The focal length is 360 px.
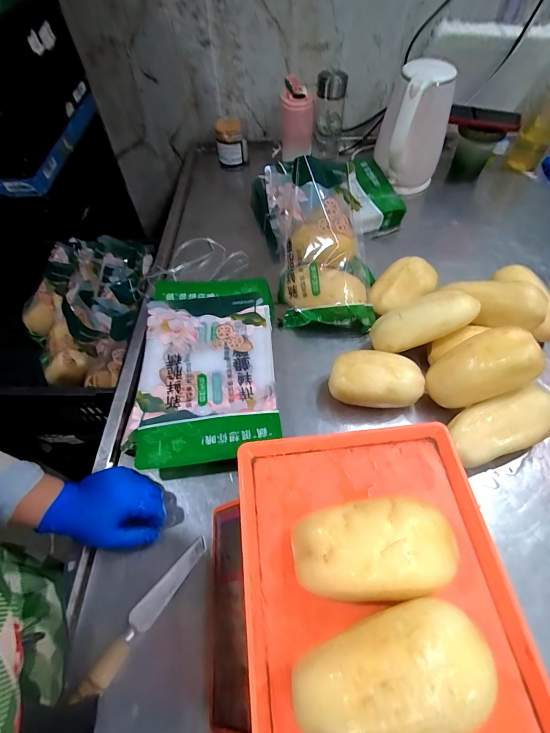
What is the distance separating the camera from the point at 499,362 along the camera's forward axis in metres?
0.47

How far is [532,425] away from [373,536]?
1.040 feet

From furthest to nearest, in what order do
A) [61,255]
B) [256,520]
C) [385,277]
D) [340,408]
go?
[61,255] → [385,277] → [340,408] → [256,520]

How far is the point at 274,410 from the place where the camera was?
1.696 ft

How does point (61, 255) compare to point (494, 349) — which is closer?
point (494, 349)

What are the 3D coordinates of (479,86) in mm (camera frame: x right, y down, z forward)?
(496, -677, 865)

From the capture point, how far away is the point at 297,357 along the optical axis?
0.63 metres

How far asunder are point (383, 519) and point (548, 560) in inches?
12.11

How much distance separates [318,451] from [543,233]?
813mm

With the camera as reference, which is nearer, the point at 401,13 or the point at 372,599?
the point at 372,599

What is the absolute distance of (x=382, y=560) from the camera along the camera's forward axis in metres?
0.28

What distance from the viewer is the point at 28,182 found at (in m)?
0.71

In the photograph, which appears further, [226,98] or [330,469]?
[226,98]

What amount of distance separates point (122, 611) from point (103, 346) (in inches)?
18.37

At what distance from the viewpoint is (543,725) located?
0.897 ft

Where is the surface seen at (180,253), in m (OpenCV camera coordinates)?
(-0.196, -0.236, 0.745)

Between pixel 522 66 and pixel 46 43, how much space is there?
1.06 metres

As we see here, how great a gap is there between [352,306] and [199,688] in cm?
55.7

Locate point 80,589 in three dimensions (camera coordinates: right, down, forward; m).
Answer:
(-0.235, 0.269, 0.431)

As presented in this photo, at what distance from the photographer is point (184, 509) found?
48.9 cm

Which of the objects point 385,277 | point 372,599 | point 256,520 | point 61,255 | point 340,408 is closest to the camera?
point 372,599

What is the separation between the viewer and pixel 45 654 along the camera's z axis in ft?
1.07

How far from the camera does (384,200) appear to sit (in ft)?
2.74
